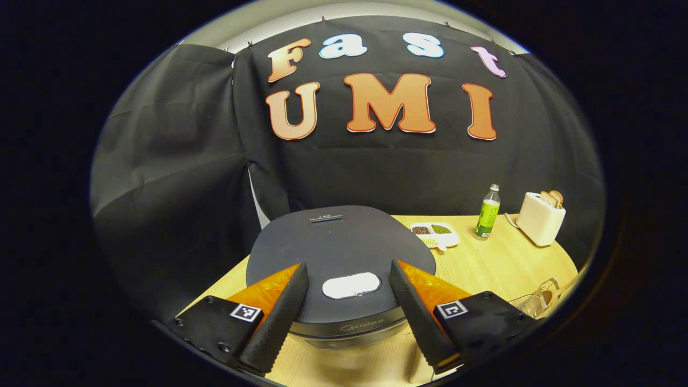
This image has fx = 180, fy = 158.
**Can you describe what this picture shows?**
A fisheye view shows a two-fingered gripper in front of a dark rice cooker on a light wooden table, with a bottle, a white toaster and a small tray nearby, and letters reading "Fast UMI" on a black curtain behind.

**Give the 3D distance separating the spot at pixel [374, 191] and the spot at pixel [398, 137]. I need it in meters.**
The spot at pixel [374, 191] and the spot at pixel [398, 137] sit about 0.284 metres from each other.

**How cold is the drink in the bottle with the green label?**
I can't tell how cold it is from a photo.

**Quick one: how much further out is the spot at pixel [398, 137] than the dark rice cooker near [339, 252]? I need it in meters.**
In this image, the spot at pixel [398, 137] is behind the dark rice cooker near [339, 252] by roughly 0.450 metres.

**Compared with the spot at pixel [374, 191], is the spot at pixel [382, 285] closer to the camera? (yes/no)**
Yes

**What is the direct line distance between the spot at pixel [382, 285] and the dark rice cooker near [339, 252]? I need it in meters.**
The real-world distance between the spot at pixel [382, 285] and the dark rice cooker near [339, 252] is approximately 0.069 metres.

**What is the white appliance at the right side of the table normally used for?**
It looks like a toaster, which is normally used for browning slices of bread.

